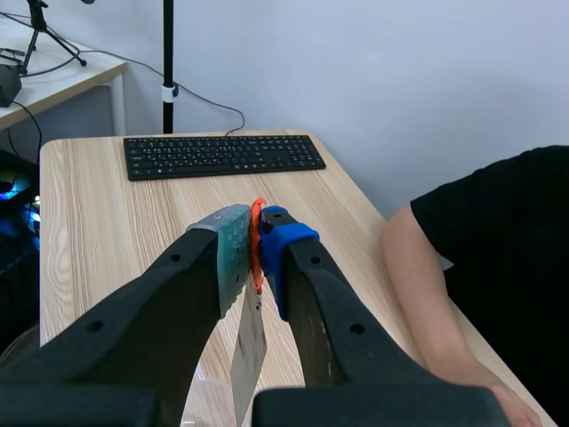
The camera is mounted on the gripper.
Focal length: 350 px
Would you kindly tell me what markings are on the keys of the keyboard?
The keys have small, light-coloured characters on them.
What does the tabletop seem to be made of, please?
It seems to be made of wood or a wood-look laminate.
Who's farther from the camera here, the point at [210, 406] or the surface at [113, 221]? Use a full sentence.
Of the two, the point at [210, 406] and the surface at [113, 221], the farther is the surface at [113, 221].
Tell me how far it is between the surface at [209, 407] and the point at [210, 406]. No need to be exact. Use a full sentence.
A straight line from the surface at [209, 407] to the point at [210, 406] would be 2 mm long.
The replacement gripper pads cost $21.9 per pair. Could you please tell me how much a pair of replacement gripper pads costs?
$21.9 per pair
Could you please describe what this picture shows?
A black gripper with blue and teal pieces at its fingertips holds something orange-red above a light table, with a keyboard behind it and a person in black sitting at the right.
